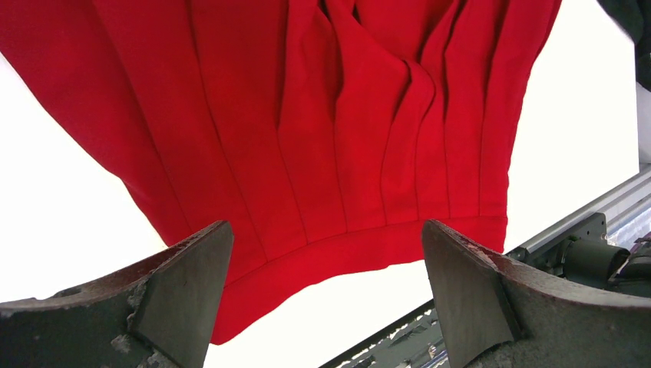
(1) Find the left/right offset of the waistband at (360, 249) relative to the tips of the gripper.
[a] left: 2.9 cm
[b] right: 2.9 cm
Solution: b
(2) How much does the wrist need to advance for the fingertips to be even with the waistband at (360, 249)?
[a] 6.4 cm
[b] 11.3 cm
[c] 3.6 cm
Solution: a
